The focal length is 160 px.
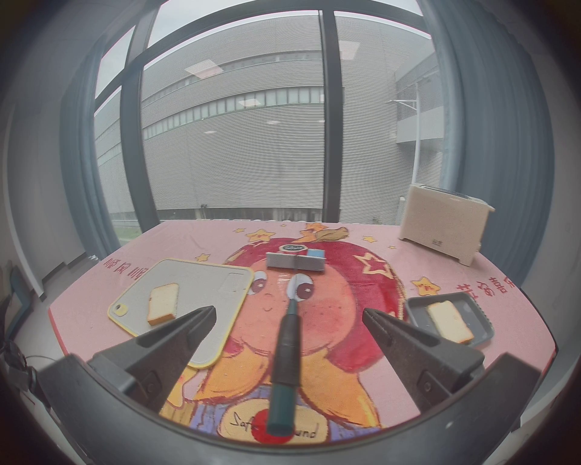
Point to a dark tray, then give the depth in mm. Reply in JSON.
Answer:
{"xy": [417, 305], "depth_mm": 194}

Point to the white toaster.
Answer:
(445, 222)

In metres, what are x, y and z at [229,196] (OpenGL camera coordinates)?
(-0.392, 0.240, -0.987)

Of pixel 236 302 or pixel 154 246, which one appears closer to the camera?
pixel 236 302

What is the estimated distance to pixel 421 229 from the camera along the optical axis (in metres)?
0.35

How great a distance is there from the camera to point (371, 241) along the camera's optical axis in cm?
40.0

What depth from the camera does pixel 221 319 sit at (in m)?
0.20

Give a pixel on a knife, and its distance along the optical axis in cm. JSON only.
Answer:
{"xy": [286, 357], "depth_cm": 10.6}

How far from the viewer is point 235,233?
463 millimetres

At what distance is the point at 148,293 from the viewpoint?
0.23 metres

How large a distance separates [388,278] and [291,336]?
237 millimetres

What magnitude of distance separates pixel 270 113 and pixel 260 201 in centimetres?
52.6

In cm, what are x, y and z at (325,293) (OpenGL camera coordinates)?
(5.9, -10.0, -24.8)

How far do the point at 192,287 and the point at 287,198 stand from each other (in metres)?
0.77

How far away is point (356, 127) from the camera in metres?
0.62

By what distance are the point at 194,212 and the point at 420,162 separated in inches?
58.40

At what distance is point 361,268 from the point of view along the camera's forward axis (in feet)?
1.00

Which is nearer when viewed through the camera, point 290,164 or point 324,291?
point 324,291

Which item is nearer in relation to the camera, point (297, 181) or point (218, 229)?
point (218, 229)

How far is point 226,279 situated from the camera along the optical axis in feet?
0.91
